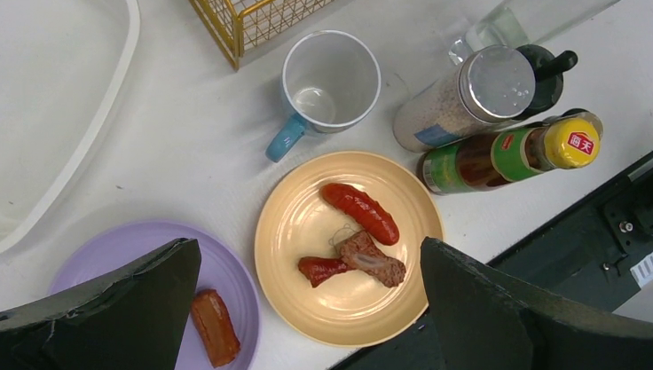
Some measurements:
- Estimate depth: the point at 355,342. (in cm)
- 38.5cm
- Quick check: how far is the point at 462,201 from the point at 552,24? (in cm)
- 19.4cm
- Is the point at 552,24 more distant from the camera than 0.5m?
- nope
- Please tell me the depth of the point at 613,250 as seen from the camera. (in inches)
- 18.9in
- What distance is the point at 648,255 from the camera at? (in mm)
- 488mm
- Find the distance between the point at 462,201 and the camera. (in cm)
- 44.6cm
